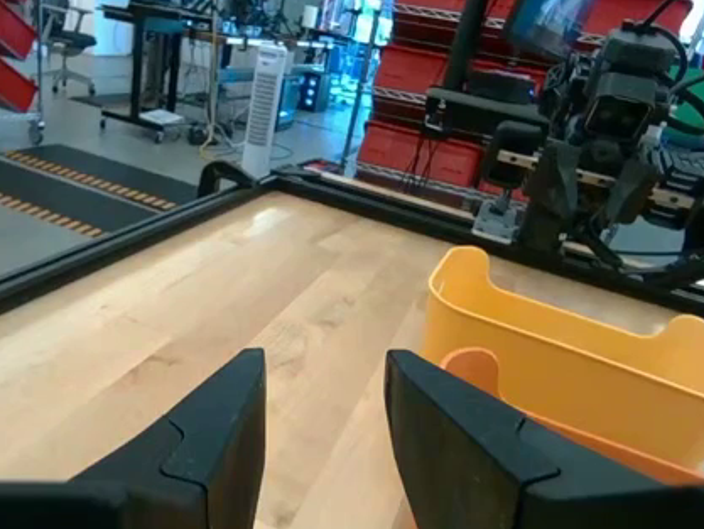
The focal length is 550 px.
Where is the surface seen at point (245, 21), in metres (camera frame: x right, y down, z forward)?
(-0.877, -1.980, 4.425)

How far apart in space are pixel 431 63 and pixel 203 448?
253.1cm

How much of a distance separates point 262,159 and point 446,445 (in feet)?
11.442

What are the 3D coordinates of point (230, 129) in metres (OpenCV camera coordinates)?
(-1.076, -1.183, 4.734)

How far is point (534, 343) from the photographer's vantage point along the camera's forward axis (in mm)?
346

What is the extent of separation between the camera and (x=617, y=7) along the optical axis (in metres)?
2.191

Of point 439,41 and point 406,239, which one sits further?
point 439,41

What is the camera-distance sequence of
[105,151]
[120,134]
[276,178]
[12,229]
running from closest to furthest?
1. [276,178]
2. [12,229]
3. [105,151]
4. [120,134]

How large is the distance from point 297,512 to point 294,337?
0.577ft

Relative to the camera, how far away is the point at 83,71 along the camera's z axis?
15.922 feet

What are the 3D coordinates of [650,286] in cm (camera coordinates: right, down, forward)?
(35.1, 2.7, 69.7)

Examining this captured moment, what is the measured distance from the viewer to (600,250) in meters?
0.701

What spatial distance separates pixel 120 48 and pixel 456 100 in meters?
4.763

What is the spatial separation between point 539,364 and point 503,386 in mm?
28

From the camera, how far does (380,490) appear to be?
0.304 meters

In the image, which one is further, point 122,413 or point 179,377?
point 179,377

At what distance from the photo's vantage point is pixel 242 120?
4802 mm

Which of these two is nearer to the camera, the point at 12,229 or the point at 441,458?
the point at 441,458

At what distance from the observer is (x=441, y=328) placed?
0.374m

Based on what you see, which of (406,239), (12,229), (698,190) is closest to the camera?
(698,190)

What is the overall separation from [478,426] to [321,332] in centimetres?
38.4

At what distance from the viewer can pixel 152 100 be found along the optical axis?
175.75 inches

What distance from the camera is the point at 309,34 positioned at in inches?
186.55
